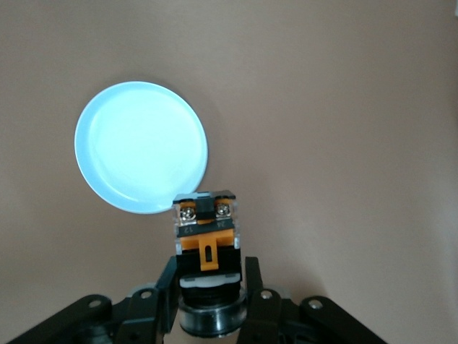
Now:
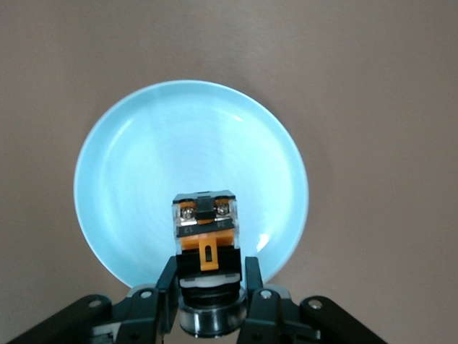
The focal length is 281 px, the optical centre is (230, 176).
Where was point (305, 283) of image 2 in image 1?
[228, 183]
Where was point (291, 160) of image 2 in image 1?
[188, 110]
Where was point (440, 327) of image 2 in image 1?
[321, 187]
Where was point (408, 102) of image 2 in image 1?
[246, 56]
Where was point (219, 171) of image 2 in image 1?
[153, 130]
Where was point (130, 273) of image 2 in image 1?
[122, 203]
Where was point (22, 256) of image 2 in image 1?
[62, 213]
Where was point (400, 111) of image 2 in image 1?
[244, 63]
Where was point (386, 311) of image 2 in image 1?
[283, 186]
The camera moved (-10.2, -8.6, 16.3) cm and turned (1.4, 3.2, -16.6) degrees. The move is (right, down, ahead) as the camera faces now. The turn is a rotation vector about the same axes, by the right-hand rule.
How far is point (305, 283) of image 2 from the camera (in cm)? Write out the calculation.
Match in image 1: (228, 183)
Lens distortion: small
Corrected for the turn = (228, 183) rotated by (-1.4, -3.2, 16.6) degrees = (210, 187)
Parallax in y = 187 - 283 = -96 px
Pixels from centre = 187 - 176 = 11 px
Depth = (focal length × move down - pixels from centre × move ahead) / parallax = (281 × (-8.6) - 11 × 16.3) / (-96) = (-2416.6 - 179.3) / (-96) = -2595.9 / (-96) = 27.0 cm
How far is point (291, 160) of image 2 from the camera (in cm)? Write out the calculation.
Match in image 1: (188, 110)
Lens distortion: small
Corrected for the turn = (188, 110) rotated by (-1.4, -3.2, 16.6) degrees = (192, 105)
Parallax in x = 192 - 291 = -99 px
Pixels from centre = 192 - 230 = -38 px
Depth = (focal length × move right - pixels from centre × move ahead) / parallax = (281 × (-10.2) - (-38) × 16.3) / (-99) = (-2866.2 - (-619.4)) / (-99) = -2246.8 / (-99) = 22.7 cm
